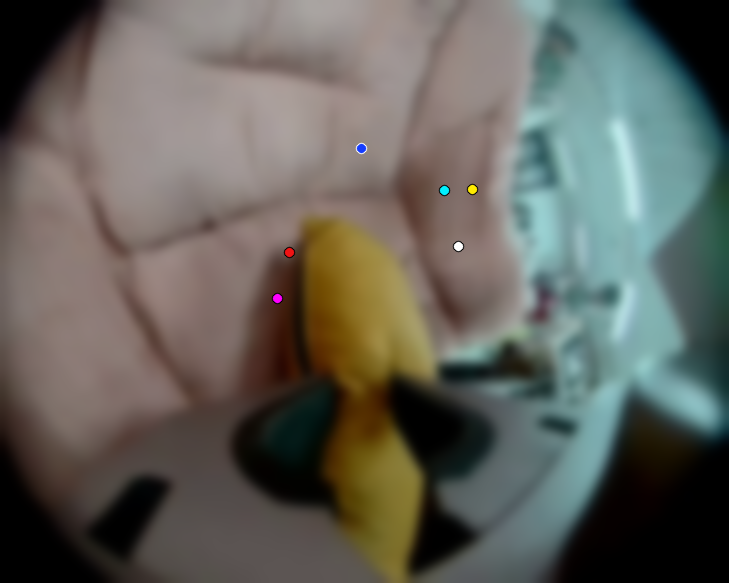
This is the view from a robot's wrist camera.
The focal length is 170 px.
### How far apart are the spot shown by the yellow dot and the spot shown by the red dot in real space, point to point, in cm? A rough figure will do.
26 centimetres

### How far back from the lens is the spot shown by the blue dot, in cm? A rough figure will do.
18 centimetres

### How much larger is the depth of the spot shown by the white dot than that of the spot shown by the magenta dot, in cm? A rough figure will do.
9 centimetres

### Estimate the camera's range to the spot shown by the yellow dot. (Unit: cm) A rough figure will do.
21 centimetres

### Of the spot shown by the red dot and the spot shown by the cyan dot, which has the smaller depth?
the spot shown by the red dot

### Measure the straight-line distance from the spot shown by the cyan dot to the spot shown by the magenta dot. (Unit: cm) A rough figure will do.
27 centimetres

